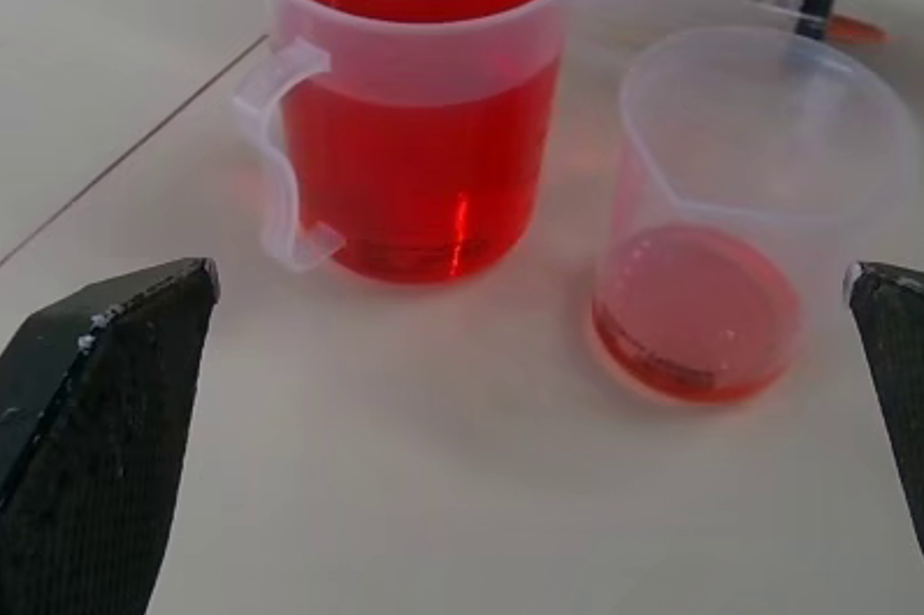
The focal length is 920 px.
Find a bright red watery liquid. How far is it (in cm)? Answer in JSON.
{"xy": [693, 312], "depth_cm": 23.8}
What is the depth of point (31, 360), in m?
0.07
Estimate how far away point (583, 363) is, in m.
0.28
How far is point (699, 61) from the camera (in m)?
0.25
